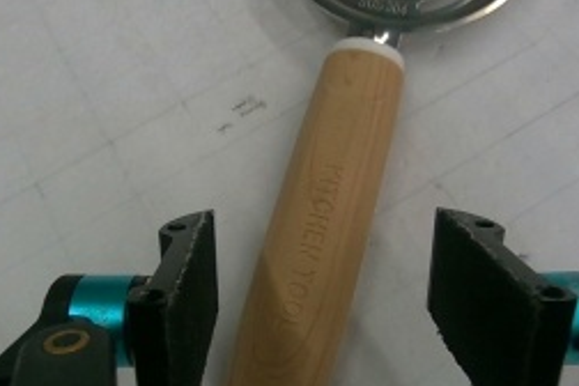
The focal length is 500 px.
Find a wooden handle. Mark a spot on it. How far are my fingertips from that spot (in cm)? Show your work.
Where the fingertips would meet: at (312, 258), depth ≈ 11.2 cm
Wooden handle: at (304, 276), depth ≈ 10.9 cm
Ahead = object depth - fingertip depth = 10.9 - 11.2 = -0.3 cm
Right of the fingertips ≈ -0.2 cm
Down from the fingertips ≈ 0.4 cm
Distance = sqrt(ahead^2 + right^2 + down^2) = sqrt((-0.3)^2 + (-0.2)^2 + 0.4^2) = 0.5 cm
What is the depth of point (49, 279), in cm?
13.2
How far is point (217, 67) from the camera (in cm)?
14.8
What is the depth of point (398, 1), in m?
0.139
